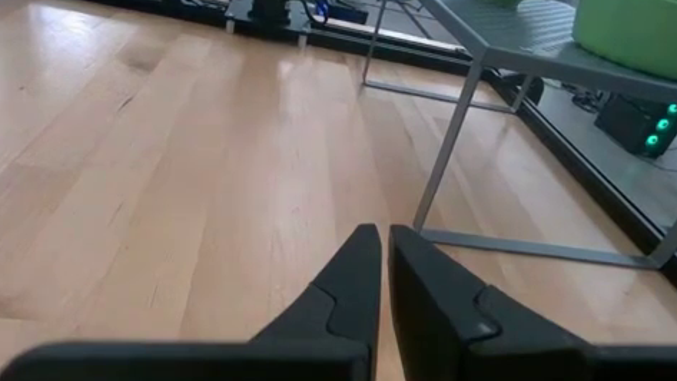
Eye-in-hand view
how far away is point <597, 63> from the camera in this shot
32.9 centimeters, roughly.
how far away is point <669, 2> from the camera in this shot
29.1 centimeters, roughly.
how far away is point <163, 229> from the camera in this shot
32.2 centimeters, roughly.
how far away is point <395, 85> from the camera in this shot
66.6 centimeters, roughly.
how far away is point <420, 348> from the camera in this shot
8.2 centimeters, roughly.
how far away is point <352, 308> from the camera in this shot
6.7 centimeters, roughly.
